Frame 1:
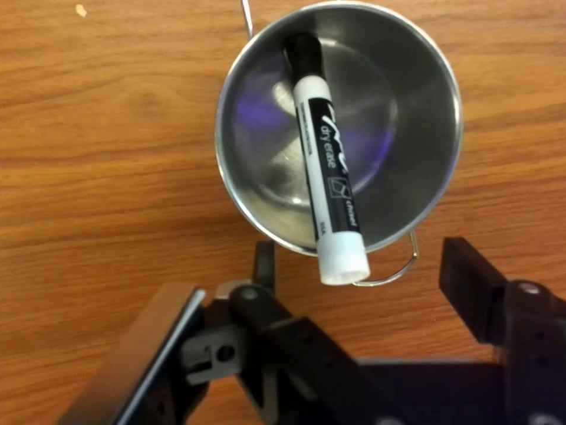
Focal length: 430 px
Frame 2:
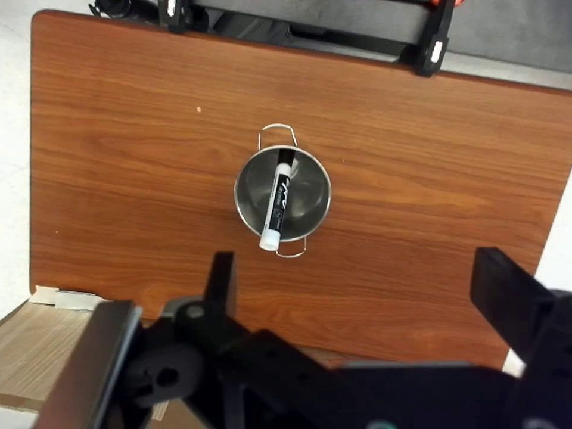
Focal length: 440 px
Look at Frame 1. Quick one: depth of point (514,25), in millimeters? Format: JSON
{"estimate_mm": 226}
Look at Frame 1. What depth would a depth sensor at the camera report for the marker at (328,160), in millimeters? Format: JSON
{"estimate_mm": 142}
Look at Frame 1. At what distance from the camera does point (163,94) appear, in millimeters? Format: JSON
{"estimate_mm": 219}
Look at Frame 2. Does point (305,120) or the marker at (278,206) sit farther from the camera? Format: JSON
{"estimate": "point (305,120)"}
